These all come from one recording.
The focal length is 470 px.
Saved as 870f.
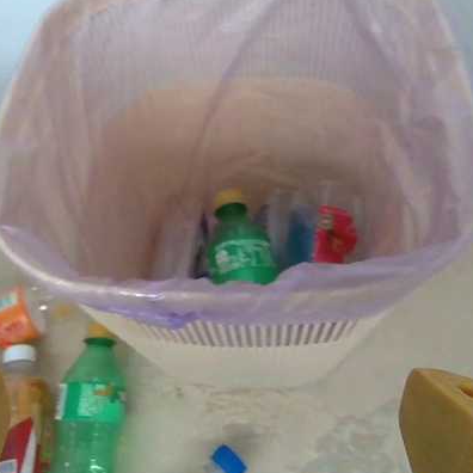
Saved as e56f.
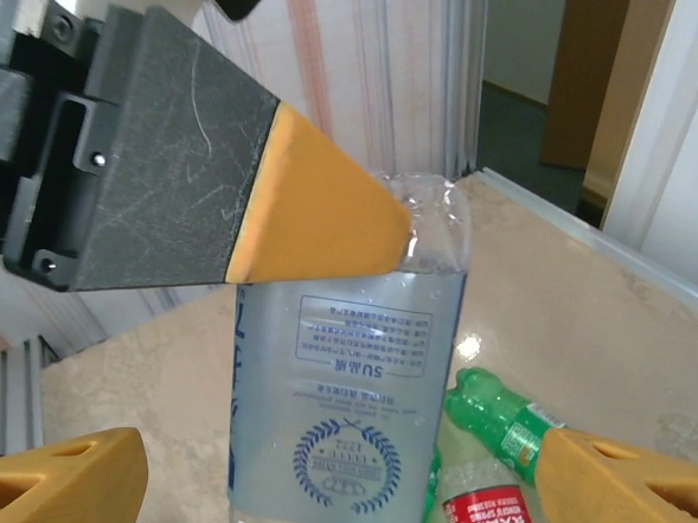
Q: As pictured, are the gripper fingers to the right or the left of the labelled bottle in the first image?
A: Right
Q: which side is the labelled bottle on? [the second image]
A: Right
